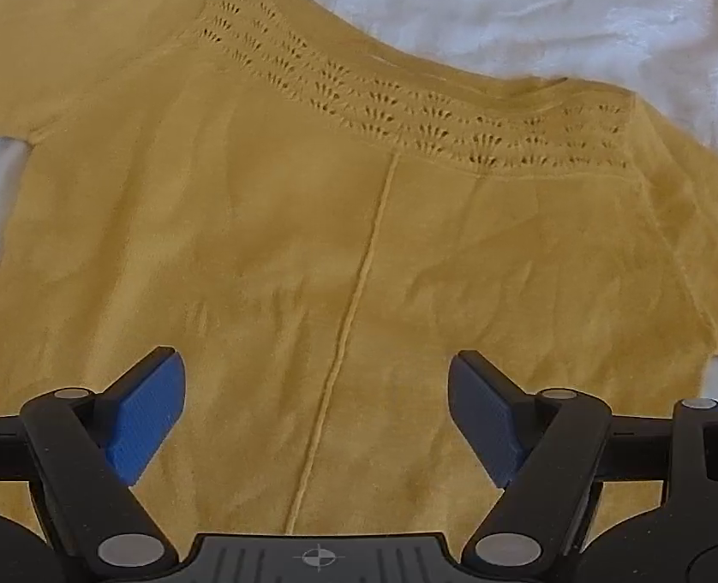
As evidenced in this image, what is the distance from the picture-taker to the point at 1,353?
0.281 m

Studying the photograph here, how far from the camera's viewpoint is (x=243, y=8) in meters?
0.386

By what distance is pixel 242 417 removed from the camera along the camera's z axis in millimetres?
289

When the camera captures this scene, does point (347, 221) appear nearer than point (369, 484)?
No

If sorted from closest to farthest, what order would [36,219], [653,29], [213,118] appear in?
[36,219] → [213,118] → [653,29]

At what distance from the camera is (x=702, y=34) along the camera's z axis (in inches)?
17.76

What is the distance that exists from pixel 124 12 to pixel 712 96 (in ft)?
1.422

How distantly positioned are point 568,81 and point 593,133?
1.81 inches

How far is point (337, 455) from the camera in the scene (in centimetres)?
28.6

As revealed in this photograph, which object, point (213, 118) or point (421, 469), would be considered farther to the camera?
point (213, 118)

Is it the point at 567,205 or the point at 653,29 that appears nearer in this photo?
the point at 567,205

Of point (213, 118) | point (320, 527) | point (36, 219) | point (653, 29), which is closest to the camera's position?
point (320, 527)

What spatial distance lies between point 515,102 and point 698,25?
23.5 centimetres

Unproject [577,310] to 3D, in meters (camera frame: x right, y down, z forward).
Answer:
(0.118, 0.012, 0.331)

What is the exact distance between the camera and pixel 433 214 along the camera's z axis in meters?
0.343

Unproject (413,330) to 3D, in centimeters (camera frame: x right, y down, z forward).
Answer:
(2.7, 2.0, 31.6)

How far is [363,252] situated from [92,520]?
0.880 feet

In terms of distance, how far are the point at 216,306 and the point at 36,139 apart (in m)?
0.153

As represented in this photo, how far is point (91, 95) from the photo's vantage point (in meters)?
0.345

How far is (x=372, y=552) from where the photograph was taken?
0.066 meters

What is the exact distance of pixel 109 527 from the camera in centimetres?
6.7

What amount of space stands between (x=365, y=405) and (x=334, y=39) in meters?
0.234

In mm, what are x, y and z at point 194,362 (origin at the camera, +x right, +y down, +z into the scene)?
(-78, 35, 296)
